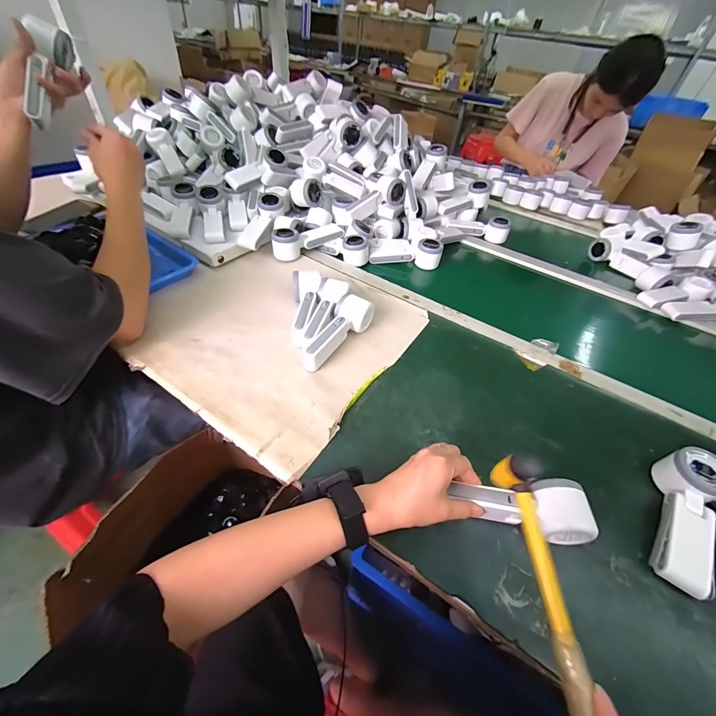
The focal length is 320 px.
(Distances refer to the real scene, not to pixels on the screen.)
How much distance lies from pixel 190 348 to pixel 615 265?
101.9cm

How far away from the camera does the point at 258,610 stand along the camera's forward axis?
44.3 cm

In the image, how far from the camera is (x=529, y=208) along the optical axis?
3.559ft

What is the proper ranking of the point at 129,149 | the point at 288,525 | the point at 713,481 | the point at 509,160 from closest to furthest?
the point at 288,525, the point at 713,481, the point at 129,149, the point at 509,160

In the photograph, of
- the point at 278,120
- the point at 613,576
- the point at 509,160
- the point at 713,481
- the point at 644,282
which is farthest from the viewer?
the point at 509,160

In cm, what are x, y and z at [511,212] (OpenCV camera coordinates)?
(52.8, -49.8, 110.1)

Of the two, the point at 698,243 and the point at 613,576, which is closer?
the point at 613,576

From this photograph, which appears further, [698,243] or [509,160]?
[509,160]

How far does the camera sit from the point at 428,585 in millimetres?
333

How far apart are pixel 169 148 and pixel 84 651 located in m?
1.024

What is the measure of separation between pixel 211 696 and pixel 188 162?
101.9 centimetres

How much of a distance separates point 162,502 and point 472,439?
2.571 ft

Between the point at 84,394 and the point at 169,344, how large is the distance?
183 mm

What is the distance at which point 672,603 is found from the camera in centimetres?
33.5

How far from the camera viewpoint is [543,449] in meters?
0.447

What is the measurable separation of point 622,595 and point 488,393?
0.884ft

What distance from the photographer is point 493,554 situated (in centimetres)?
35.5

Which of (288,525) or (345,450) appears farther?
(345,450)

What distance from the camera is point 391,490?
31.9cm

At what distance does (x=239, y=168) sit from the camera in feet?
2.536

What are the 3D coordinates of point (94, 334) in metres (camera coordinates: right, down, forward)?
(-0.356, -0.032, 0.434)

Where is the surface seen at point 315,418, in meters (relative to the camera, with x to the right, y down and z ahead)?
(-0.060, 0.085, 0.451)

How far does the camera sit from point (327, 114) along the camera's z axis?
3.001 feet
